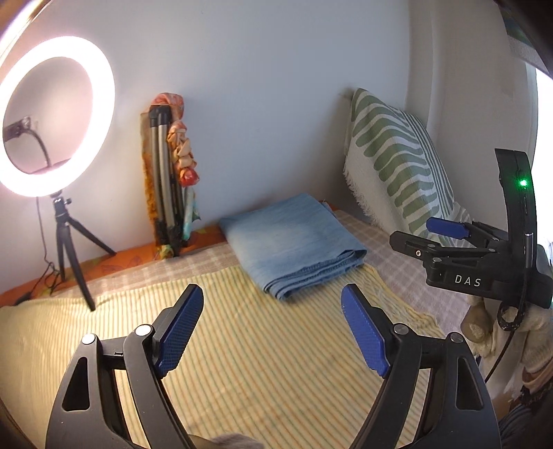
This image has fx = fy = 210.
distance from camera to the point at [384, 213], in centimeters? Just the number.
54.2

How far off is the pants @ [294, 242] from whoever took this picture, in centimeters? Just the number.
41.5

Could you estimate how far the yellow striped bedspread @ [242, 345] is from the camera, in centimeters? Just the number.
26.0

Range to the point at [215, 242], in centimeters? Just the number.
45.7

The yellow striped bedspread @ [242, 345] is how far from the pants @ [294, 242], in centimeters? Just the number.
21.9

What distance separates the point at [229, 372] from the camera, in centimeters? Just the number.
22.3

